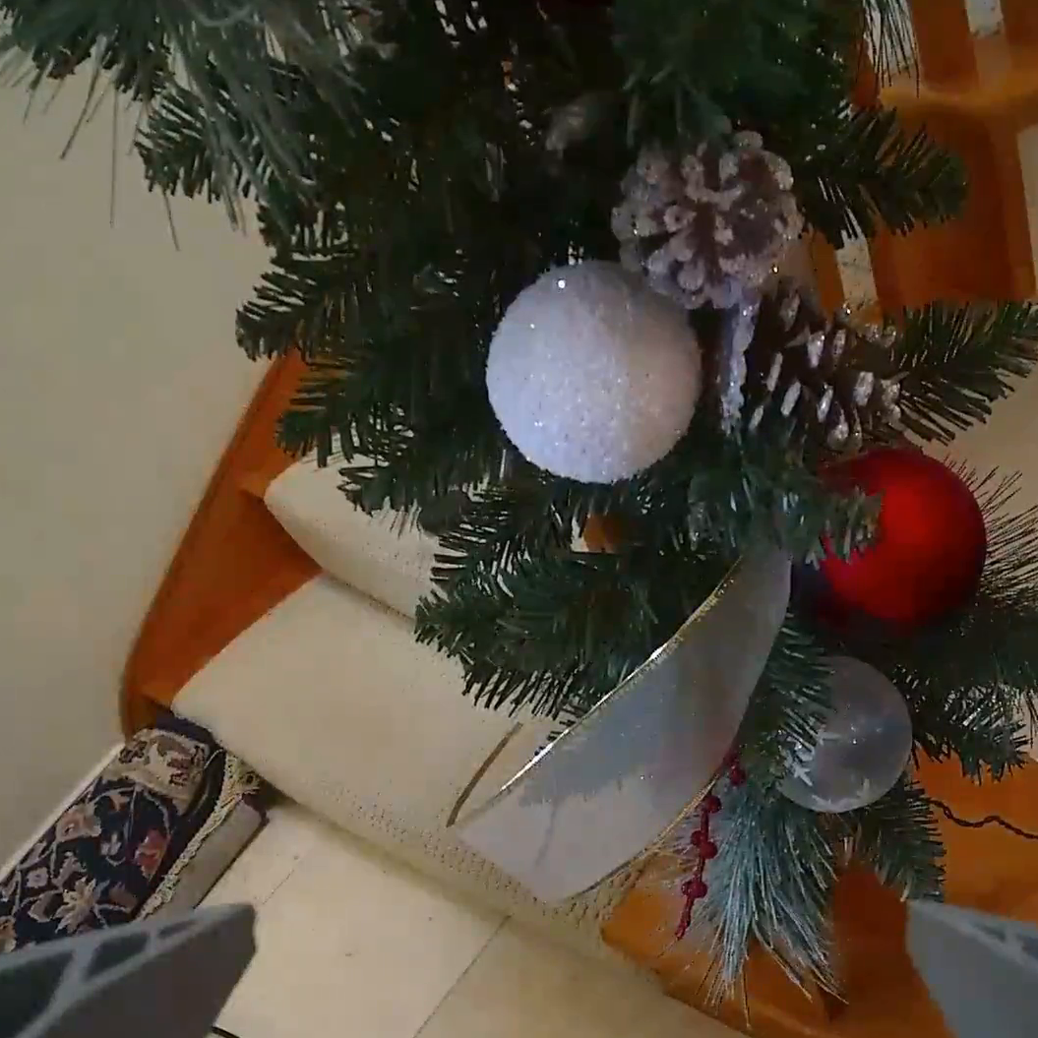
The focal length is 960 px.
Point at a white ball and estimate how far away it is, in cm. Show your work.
Location: (592, 374)
Edges: (507, 309), (677, 440)
Size in the image = √((677 - 507)² + (440 - 309)²) = 215 px
True size ≈ 6.6 cm
Distance = focal length × true size / size in the image = 960 × 6.6 / 215 = 29.5 cm
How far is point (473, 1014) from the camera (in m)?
1.162
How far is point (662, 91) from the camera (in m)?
0.212
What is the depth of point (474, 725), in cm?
133.8
